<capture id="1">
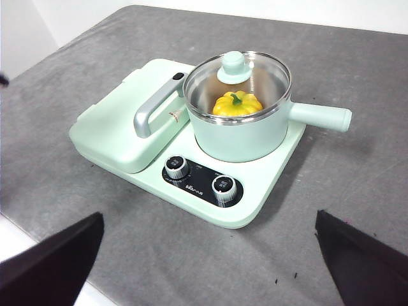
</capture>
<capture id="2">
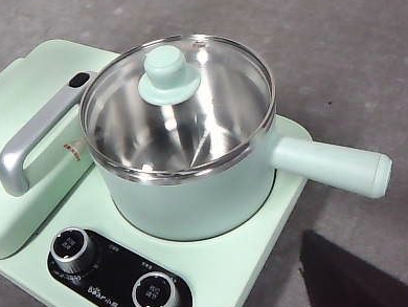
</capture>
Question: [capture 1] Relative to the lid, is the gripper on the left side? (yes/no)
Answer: yes

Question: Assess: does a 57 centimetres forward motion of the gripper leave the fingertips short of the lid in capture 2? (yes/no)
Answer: no

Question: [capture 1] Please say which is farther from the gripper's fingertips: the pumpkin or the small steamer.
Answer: the pumpkin

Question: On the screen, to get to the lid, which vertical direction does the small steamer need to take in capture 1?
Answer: up

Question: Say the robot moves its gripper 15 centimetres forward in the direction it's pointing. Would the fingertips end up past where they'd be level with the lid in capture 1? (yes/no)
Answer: no

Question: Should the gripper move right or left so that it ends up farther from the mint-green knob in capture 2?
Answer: left

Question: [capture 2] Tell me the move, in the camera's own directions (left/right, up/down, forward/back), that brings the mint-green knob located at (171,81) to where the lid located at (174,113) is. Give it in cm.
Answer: 0.3 centimetres to the right, 2.3 centimetres down, 0.5 centimetres forward

